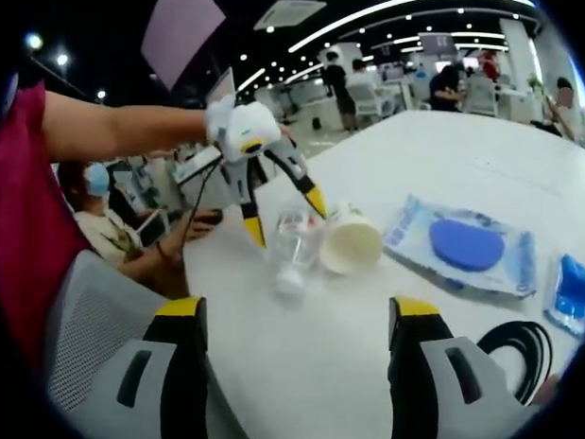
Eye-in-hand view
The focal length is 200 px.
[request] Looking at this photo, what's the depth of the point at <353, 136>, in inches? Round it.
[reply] 27
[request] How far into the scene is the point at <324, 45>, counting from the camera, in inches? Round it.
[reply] 138
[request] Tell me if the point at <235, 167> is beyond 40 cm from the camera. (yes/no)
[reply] No
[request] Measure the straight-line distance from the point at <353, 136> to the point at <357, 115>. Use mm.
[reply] 2696
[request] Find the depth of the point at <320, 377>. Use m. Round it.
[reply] 0.14
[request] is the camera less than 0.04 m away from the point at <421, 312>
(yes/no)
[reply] No
